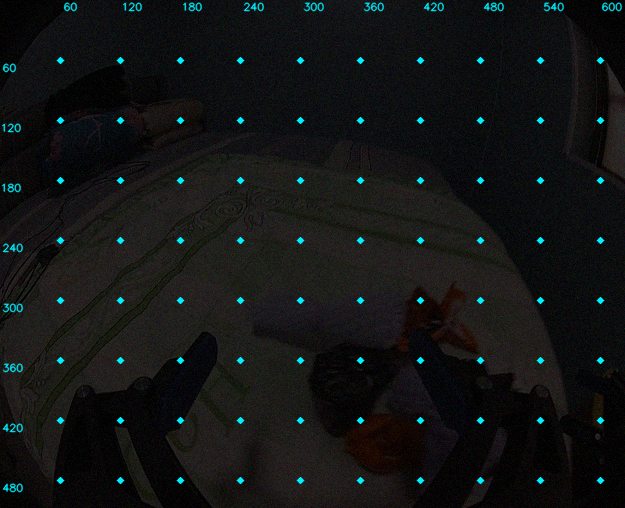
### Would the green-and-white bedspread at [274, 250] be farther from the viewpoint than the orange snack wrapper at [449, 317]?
yes

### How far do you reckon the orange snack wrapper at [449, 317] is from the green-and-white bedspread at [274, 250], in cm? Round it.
26 centimeters

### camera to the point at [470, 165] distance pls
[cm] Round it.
126 centimeters

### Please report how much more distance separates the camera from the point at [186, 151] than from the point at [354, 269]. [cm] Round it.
70 centimeters

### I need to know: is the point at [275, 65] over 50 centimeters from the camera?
yes

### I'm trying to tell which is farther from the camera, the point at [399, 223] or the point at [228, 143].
the point at [228, 143]

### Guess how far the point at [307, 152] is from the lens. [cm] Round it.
104 centimeters

